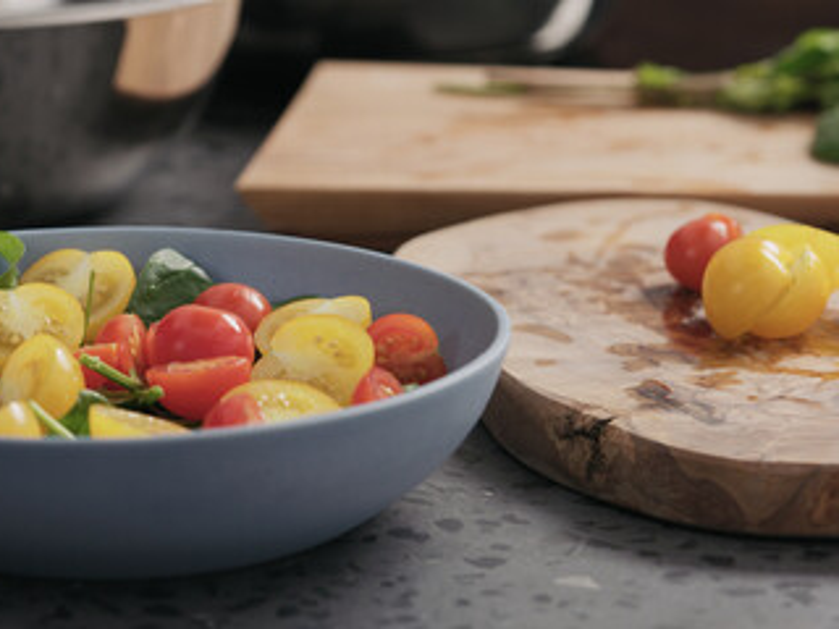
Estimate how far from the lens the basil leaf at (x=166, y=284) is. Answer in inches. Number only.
26.0
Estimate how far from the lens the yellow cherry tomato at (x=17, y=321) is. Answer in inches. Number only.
24.5
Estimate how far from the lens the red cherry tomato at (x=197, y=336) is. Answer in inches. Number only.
23.8
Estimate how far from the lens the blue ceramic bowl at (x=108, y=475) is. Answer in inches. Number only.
20.4
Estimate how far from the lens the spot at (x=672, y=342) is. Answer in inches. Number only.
27.2
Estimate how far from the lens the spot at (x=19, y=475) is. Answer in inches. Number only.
20.4
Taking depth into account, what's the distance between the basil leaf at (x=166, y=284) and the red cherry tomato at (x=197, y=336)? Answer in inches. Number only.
2.4
